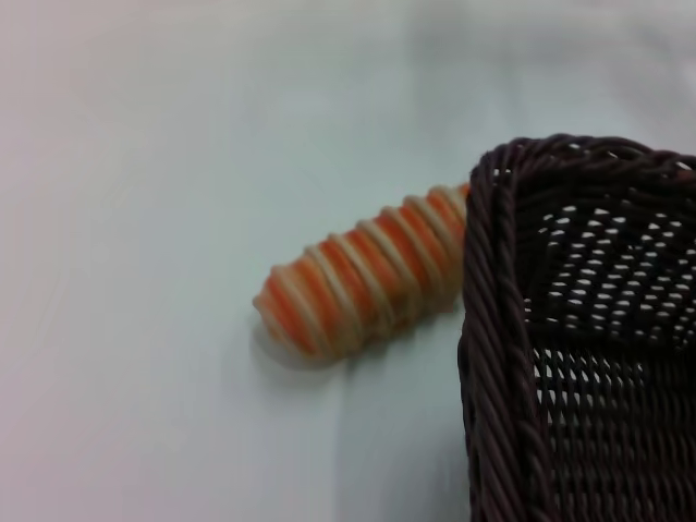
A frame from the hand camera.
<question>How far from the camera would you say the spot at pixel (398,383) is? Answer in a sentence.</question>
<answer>Seen from the camera, the spot at pixel (398,383) lies at a depth of 306 mm.</answer>
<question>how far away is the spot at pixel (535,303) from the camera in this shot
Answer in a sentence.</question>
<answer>In camera coordinates, the spot at pixel (535,303) has a depth of 298 mm.</answer>
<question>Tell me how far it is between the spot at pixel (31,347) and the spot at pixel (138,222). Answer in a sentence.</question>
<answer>The actual distance between the spot at pixel (31,347) and the spot at pixel (138,222) is close to 82 mm.</answer>
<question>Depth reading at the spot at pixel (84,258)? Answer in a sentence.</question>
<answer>The spot at pixel (84,258) appears at a camera distance of 336 mm.</answer>
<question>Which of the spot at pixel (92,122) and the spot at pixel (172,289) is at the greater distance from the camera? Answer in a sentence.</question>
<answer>Checking the spot at pixel (92,122) against the spot at pixel (172,289), the farther from the camera turns out to be the spot at pixel (92,122).</answer>
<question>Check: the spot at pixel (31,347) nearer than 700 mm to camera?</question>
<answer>yes</answer>
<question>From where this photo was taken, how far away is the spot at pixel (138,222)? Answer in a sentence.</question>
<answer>Seen from the camera, the spot at pixel (138,222) lies at a depth of 349 mm.</answer>
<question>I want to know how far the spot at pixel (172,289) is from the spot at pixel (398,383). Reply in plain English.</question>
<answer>Straight-line distance, the spot at pixel (172,289) to the spot at pixel (398,383): 120 mm.</answer>
